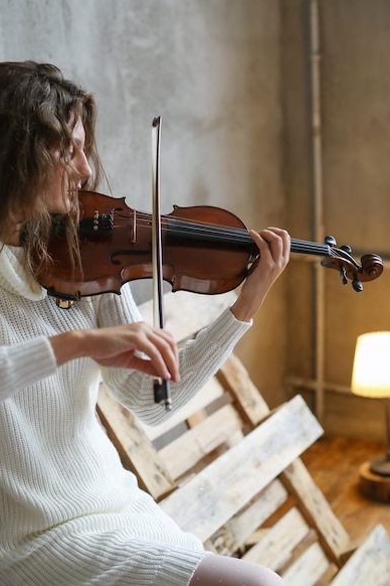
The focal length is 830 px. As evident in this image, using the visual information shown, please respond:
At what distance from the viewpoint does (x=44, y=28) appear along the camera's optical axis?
2.34m

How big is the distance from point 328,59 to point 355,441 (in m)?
1.64

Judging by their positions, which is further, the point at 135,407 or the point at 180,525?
the point at 180,525

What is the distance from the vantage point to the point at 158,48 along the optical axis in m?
2.79

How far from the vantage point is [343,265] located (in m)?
1.78

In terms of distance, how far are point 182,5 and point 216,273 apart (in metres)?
1.52

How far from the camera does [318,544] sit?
8.76 feet

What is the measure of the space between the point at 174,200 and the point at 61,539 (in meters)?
1.60

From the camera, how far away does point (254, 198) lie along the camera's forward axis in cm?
340

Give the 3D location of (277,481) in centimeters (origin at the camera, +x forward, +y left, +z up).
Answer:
(268, -27, -61)

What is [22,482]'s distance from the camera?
5.23 feet

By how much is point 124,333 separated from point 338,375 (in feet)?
8.21

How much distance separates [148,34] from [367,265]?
54.3 inches

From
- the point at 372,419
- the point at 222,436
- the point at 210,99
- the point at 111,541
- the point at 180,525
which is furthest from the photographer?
the point at 372,419

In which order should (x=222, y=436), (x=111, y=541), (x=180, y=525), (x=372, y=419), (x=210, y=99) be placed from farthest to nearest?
(x=372, y=419), (x=210, y=99), (x=222, y=436), (x=180, y=525), (x=111, y=541)

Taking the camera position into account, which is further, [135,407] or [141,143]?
[141,143]

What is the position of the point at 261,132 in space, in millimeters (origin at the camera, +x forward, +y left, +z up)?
(3410, -275, 659)

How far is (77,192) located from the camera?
1.66 metres

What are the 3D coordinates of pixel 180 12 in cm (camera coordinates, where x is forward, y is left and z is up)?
(286, 5, 97)

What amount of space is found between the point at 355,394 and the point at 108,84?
1.60 m

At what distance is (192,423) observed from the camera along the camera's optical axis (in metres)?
2.64

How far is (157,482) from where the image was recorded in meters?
2.23

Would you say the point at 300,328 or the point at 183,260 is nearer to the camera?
the point at 183,260
